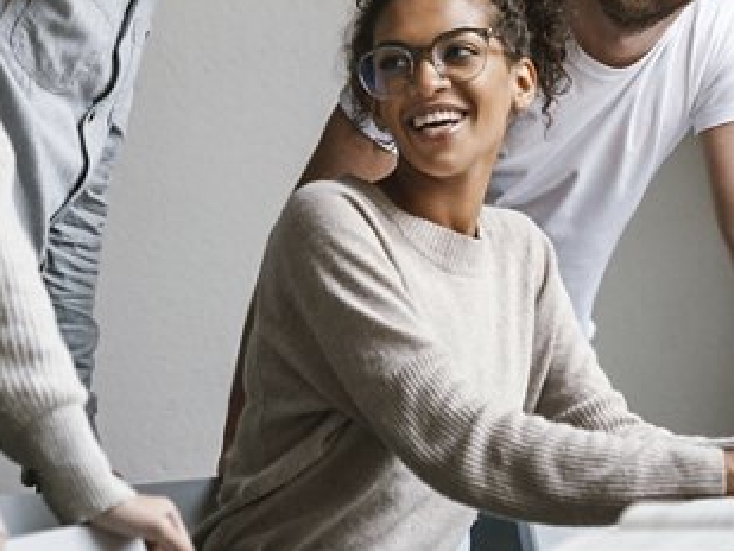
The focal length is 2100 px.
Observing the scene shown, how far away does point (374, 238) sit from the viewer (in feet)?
6.93

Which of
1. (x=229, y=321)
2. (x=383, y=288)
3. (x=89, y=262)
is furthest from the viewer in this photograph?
(x=229, y=321)

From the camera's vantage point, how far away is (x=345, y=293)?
2049 mm

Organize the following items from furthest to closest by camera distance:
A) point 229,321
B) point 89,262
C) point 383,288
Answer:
point 229,321
point 89,262
point 383,288

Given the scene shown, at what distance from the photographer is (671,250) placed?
393 centimetres

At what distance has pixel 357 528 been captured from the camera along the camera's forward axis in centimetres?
205

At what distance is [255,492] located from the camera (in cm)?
208

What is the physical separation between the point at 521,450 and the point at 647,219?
2.03 metres

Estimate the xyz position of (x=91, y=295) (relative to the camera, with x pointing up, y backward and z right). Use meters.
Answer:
(-0.03, -2.94, -0.38)

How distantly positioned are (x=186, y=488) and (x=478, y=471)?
369mm

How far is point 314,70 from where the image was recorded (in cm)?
411

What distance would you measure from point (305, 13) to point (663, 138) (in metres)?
1.28

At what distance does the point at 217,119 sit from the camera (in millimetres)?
4137

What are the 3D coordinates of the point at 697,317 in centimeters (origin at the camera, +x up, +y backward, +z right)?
(-8, -392, 62)

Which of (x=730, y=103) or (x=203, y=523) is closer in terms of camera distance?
(x=203, y=523)

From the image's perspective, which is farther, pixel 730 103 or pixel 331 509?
pixel 730 103

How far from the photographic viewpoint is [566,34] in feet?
8.28

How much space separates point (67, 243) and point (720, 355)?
152 centimetres

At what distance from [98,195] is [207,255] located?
1.26 metres

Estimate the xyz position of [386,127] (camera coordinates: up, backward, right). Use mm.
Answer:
(160, -2257, 20)

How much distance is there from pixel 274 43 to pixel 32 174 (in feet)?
5.49

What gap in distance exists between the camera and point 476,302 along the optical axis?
2192mm
